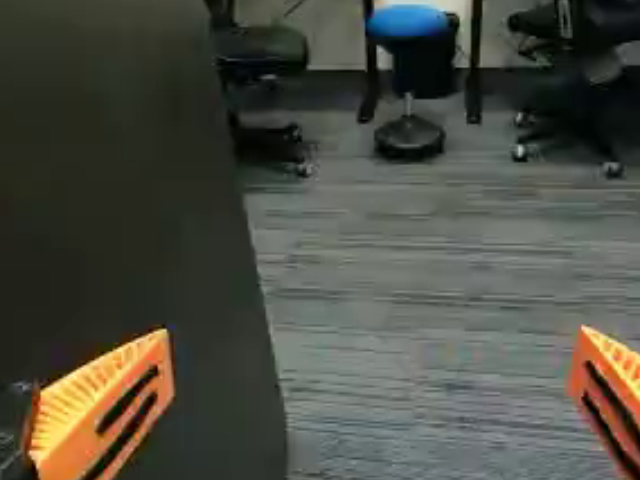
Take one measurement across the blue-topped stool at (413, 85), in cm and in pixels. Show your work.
Real span ~ 60.6 cm
Opposite edges: (413, 5), (413, 158)
Span in the image = 158 - 5 = 153 px
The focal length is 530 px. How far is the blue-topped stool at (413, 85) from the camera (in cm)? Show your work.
Depth = focal length * real span / span in the image = 530 * 60.6 / 153 = 209.9 cm
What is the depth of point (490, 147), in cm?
237.4
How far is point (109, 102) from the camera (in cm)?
44.8
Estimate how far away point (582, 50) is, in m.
2.045
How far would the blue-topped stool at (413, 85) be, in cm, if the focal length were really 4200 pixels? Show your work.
Depth = focal length * real span / span in the image = 4200 * 60.6 / 153 = 1663.5 cm
